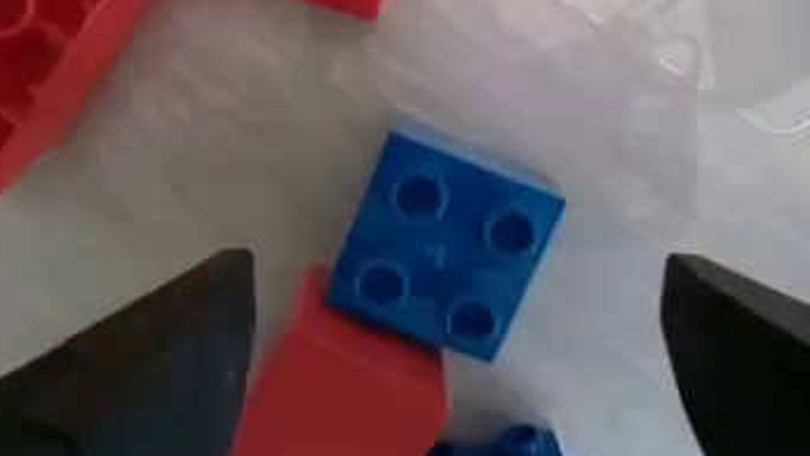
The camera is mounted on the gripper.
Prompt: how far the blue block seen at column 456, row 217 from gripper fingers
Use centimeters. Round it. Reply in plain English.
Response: Around 2 cm, I'd say.

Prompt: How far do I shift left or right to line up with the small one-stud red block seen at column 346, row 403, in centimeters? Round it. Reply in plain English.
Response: Best guess: 2 cm left.

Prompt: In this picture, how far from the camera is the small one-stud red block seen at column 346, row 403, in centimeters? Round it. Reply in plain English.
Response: Its depth is about 12 cm.

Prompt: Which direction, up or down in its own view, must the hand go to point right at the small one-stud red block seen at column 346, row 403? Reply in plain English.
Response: Shift down, then it points at the small one-stud red block seen at column 346, row 403.

